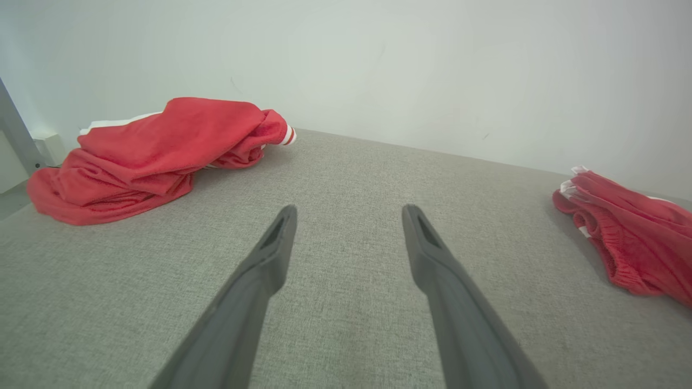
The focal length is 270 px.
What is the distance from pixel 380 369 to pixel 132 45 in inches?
31.17

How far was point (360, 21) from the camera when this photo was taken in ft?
1.66

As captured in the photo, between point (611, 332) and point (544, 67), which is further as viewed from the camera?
point (544, 67)

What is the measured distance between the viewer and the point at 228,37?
21.23 inches

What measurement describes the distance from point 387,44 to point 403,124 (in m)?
0.17

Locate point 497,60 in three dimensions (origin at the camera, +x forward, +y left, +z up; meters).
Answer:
(0.513, -0.300, 0.291)

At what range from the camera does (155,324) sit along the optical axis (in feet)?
0.55

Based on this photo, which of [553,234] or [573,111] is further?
[573,111]

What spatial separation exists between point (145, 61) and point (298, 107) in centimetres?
36.5

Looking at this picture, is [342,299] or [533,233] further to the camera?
[533,233]

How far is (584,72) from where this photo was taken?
50.3 cm

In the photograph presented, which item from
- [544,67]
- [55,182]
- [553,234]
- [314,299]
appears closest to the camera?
[314,299]

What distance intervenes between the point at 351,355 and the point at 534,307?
0.15 meters

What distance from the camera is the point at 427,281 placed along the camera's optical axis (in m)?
0.08

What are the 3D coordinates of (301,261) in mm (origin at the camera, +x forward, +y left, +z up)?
(216, 37, -45)

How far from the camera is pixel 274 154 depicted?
0.35 m

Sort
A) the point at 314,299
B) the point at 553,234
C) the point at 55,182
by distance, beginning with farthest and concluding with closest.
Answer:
the point at 553,234 → the point at 55,182 → the point at 314,299

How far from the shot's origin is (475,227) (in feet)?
0.89

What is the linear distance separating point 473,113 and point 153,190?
0.59m

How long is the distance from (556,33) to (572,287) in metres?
0.51

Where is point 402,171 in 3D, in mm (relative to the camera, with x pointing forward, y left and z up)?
(355, -76, 47)

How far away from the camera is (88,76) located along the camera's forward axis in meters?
0.61

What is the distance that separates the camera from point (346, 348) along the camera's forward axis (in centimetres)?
17.1
